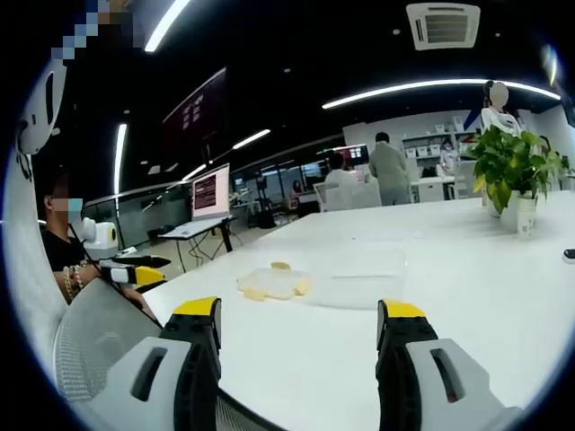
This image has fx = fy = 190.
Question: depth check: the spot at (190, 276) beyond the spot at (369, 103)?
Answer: no

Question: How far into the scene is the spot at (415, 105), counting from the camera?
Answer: 3.76 m

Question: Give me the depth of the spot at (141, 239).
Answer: 4.04 m

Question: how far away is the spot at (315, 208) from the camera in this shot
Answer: 4.90 m

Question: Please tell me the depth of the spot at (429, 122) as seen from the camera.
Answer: 3.78 m

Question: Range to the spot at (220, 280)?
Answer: 0.50 m

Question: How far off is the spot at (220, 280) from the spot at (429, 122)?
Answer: 5.84 m

